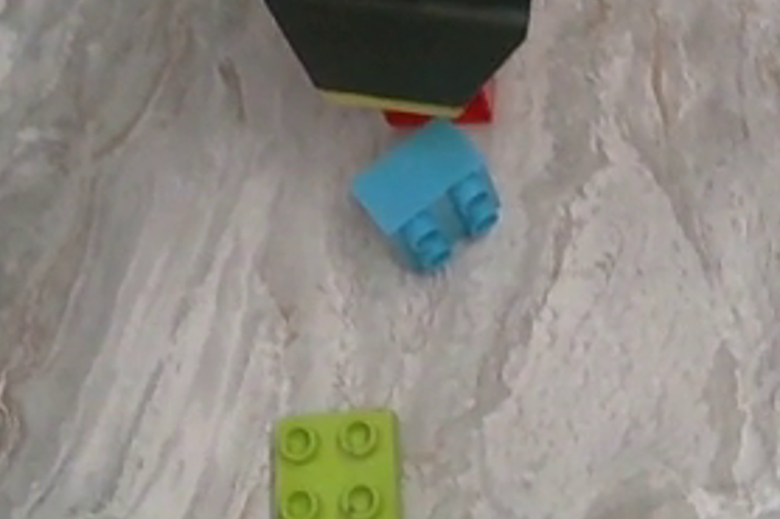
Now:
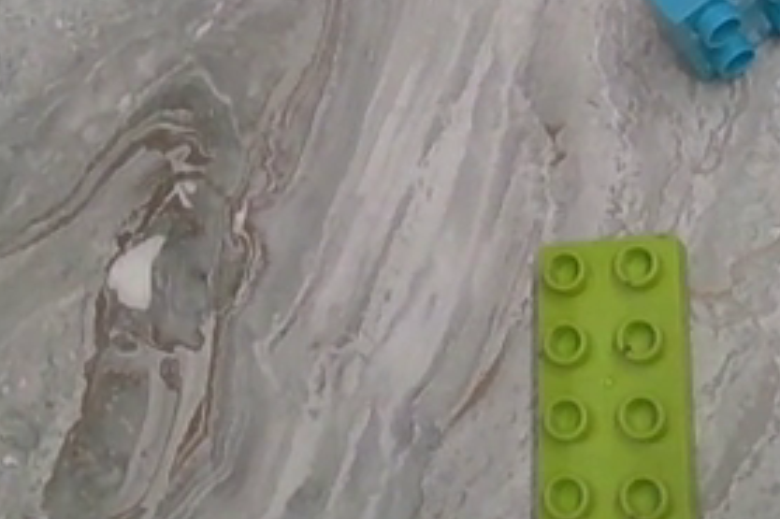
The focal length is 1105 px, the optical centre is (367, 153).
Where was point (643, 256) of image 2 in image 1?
[363, 428]
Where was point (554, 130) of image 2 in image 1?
[287, 312]
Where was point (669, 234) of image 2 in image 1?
[384, 406]
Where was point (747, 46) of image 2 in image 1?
[446, 246]
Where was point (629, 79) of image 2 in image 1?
[351, 269]
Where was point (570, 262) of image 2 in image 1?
[303, 434]
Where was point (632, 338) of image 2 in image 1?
[355, 500]
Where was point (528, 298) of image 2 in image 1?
[266, 464]
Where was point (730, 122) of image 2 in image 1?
[433, 307]
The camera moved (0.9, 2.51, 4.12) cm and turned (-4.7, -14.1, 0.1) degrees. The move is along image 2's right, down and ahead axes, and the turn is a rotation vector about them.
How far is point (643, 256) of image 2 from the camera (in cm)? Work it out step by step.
Same point in image 1: (363, 428)
Lens distortion: small
Corrected for the turn = (363, 428) rotated by (4.7, 14.1, -0.1) degrees = (639, 340)
Disparity in y = 340 - 256 = 84 px
Pixels from centre = 340 - 153 = 187 px
Depth = (focal length * move down - pixels from centre * move ahead) / disparity = (1105 * 2.51 - 187 * 4.12) / 84 = (2773.55 - 770.44) / 84 = 2003.11 / 84 = 23.8 cm
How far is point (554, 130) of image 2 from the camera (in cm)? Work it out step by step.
Same point in image 1: (287, 312)
Lens distortion: small
Corrected for the turn = (287, 312) rotated by (4.7, 14.1, -0.1) degrees = (561, 221)
Disparity in y = 221 - 130 = 91 px
Pixels from centre = 221 - 153 = 68 px
Depth = (focal length * move down - pixels from centre * move ahead) / disparity = (1105 * 2.51 - 68 * 4.12) / 91 = (2773.55 - 280.16) / 91 = 2493.39 / 91 = 27.4 cm
